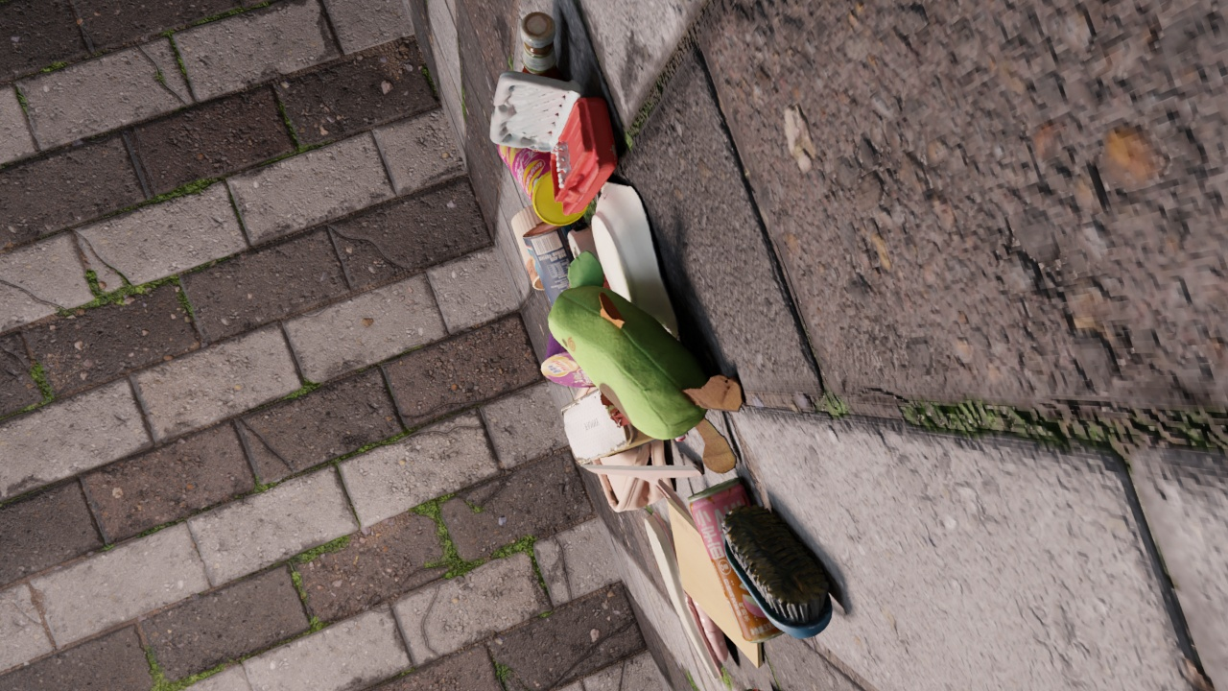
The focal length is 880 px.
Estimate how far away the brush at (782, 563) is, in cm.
74.4
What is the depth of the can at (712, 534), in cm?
84.2
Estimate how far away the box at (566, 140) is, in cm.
89.9
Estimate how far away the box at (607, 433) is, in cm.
113.1
